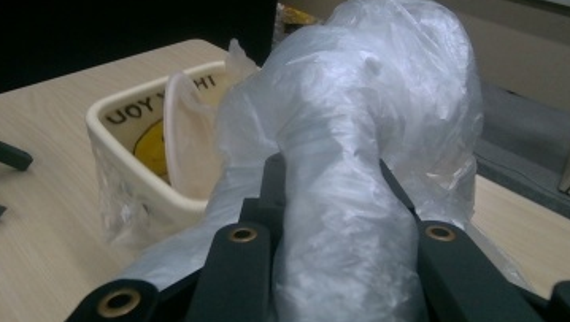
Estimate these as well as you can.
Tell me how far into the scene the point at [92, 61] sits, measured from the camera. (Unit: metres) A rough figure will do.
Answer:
That's 1.15 metres.
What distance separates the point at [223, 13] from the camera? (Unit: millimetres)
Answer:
About 1462 millimetres from the camera.
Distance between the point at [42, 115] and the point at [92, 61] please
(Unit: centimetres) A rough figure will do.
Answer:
Around 76 centimetres.
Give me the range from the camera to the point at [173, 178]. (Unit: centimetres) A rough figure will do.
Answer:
Depth: 23 centimetres.
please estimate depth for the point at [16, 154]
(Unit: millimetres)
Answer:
Close to 392 millimetres.
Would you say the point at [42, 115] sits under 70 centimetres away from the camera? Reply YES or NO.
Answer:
YES
